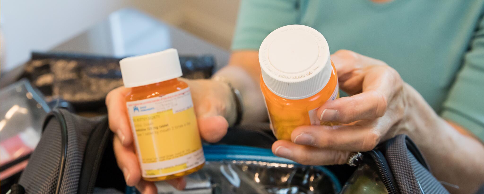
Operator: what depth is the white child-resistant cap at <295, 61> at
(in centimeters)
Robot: I'd estimate 25.4 centimeters.
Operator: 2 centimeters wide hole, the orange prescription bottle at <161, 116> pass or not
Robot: no
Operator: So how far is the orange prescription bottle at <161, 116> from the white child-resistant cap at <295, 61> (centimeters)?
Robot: Approximately 9.5 centimeters.
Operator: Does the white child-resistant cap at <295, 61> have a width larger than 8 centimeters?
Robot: no
